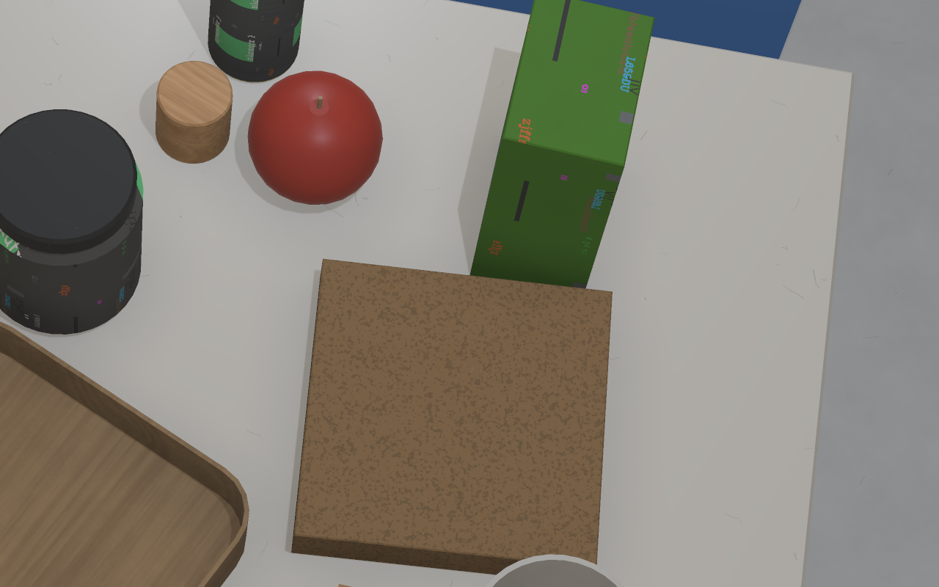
> Distance of the box at [563, 142] relative to the cylinder at [194, 111]? Use centimeters.
24 cm
> Distance of point [527, 504] relative to the jar at [67, 221]? Use centimeters.
29 cm
> Distance of point [1, 205] relative to point [681, 180]? Use centimeters.
41 cm
